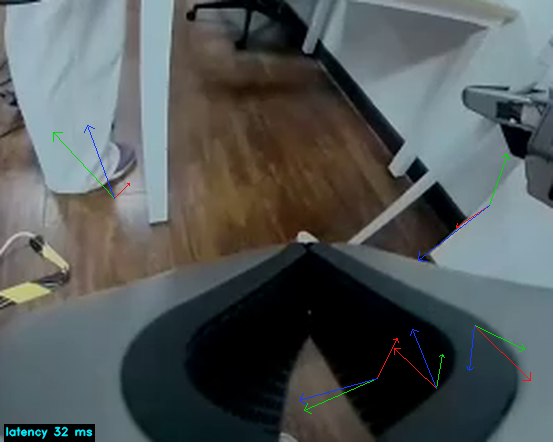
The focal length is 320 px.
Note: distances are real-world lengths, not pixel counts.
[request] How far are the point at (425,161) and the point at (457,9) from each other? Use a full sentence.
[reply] As the crow flies, the point at (425,161) to the point at (457,9) is 65.6 centimetres.
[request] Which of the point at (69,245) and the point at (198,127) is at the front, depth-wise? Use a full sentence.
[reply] Of the point at (69,245) and the point at (198,127), the shallower in depth is the point at (69,245).
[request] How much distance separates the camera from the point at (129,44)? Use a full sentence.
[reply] The point at (129,44) sits 130.5 centimetres from the camera.
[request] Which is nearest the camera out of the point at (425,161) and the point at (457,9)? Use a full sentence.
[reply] When the point at (425,161) and the point at (457,9) are compared by distance to the camera, the closer is the point at (457,9).
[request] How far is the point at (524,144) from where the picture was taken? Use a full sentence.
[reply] From the look of it, the point at (524,144) is 30.3 centimetres from the camera.
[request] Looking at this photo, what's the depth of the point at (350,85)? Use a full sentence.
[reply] The estimated depth of the point at (350,85) from the camera is 144.3 centimetres.
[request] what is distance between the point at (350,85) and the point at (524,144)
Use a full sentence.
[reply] The real-world distance between the point at (350,85) and the point at (524,144) is approximately 128.1 centimetres.
